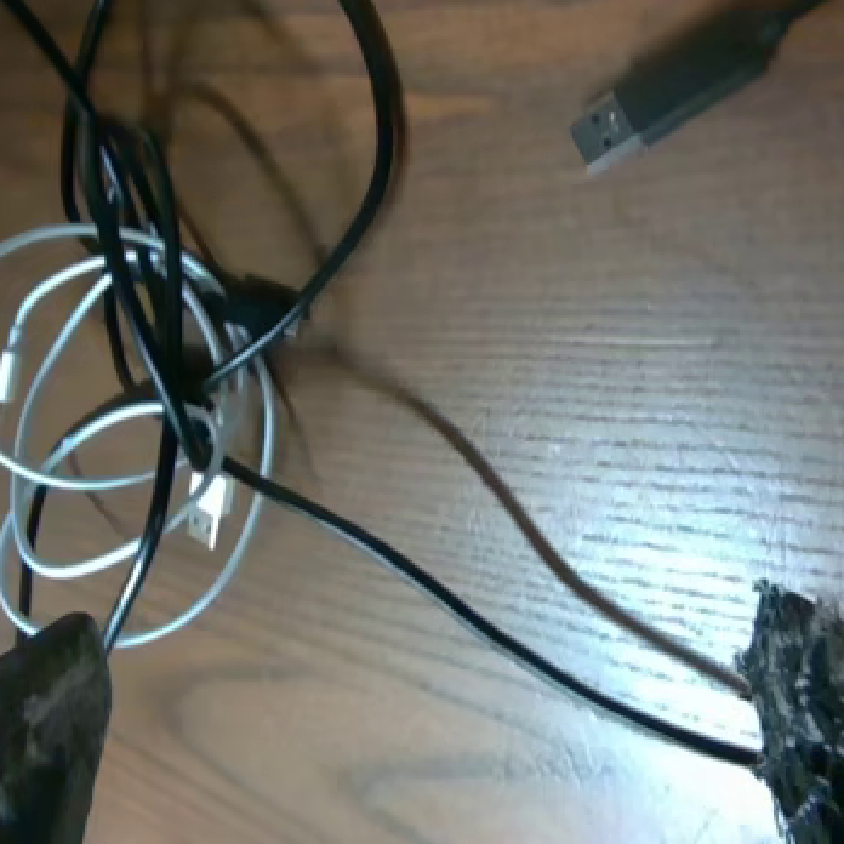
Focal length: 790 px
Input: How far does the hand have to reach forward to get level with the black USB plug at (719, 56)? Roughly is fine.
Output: around 0.10 m
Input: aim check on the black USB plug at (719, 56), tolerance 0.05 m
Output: no
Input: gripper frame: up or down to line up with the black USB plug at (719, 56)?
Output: up
